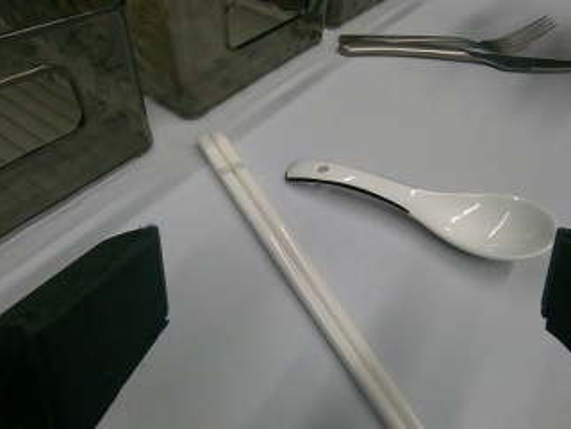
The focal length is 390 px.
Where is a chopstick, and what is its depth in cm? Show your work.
Location: (320, 302)
Opposite edges: (297, 292), (320, 276)
Apparent size = √((320 - 297)² + (292 - 276)²) = 28 px
True size ≈ 1.3 cm
Distance from the camera = focal length · true size / apparent size = 390 · 1.3 / 28 = 18.1 cm
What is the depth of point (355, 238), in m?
0.194
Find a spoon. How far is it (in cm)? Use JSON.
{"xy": [498, 227], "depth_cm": 19.8}
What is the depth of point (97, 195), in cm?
19.1
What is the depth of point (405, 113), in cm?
26.8
